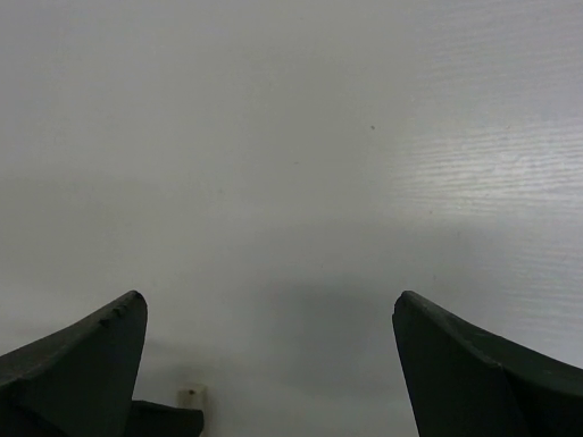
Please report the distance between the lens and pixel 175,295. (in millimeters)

340 millimeters

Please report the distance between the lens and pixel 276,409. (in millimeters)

313 millimeters

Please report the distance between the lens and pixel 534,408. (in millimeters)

69 millimeters

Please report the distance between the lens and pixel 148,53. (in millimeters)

346 millimeters

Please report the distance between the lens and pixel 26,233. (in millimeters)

393 millimeters

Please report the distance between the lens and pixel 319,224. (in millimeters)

301 millimeters

